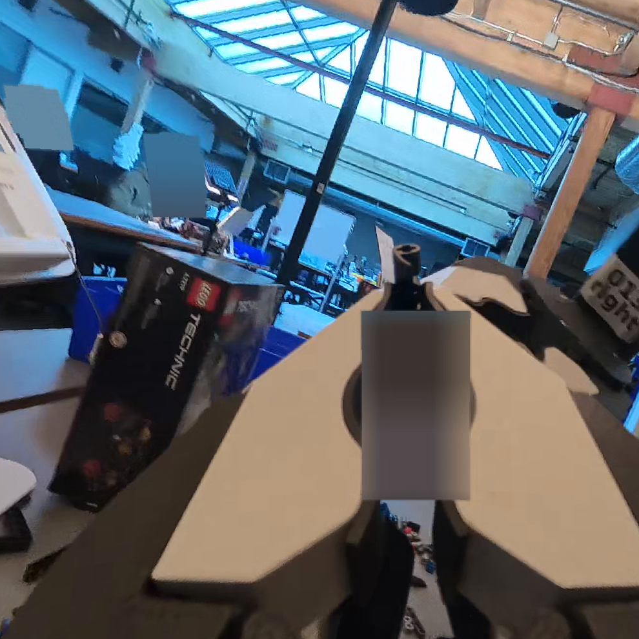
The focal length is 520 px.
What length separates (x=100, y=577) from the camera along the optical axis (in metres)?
0.069

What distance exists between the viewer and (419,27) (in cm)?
435.5

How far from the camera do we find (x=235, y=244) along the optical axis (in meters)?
4.310

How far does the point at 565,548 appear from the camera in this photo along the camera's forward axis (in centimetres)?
6.1

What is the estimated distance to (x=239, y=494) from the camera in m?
0.077

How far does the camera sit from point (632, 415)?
397.7cm

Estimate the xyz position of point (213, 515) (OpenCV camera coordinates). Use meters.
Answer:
(-0.014, 0.028, 0.075)

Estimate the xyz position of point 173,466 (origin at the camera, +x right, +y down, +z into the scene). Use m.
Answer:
(-0.021, 0.023, 0.084)

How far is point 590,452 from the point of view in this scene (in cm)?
7.4

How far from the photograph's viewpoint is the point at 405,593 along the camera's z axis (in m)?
0.245

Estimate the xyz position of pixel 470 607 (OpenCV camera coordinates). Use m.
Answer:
(0.126, 0.239, 0.403)

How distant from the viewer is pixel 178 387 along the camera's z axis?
408mm
